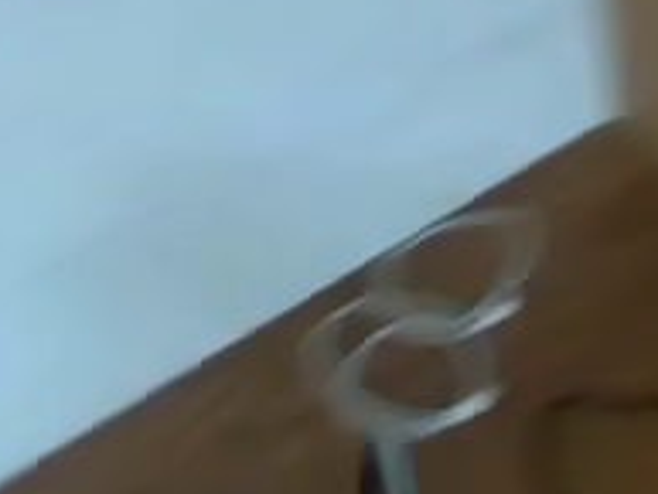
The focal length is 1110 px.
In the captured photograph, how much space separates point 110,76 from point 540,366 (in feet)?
1.13

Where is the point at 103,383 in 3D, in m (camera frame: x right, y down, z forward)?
(-0.156, 0.095, 0.790)

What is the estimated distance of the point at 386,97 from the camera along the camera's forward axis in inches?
30.18

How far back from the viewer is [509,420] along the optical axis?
734 mm

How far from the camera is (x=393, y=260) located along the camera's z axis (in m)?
0.85

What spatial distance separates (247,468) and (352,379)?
9.4 cm

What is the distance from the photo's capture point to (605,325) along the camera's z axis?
76.7cm

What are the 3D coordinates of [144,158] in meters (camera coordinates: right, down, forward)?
(-0.113, -0.055, 0.698)

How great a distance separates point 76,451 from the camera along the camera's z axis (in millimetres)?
803

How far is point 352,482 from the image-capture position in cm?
73.4

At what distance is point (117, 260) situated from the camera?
734 millimetres

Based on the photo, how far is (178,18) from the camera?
652 mm

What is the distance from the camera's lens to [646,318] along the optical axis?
0.76 metres

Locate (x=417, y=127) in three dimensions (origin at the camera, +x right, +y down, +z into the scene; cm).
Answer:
(6.6, -8.6, 79.9)
